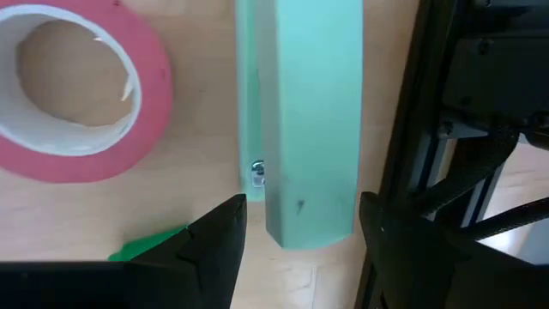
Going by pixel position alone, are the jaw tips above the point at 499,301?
Yes.

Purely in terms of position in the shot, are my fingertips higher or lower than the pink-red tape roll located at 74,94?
In the shot, the fingertips appear lower than the pink-red tape roll located at 74,94.

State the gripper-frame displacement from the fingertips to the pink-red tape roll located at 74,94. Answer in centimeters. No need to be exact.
Should be 8 centimeters left, 4 centimeters up and 1 centimeter forward.

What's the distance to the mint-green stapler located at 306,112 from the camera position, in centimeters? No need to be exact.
It's roughly 9 centimeters from the lens.

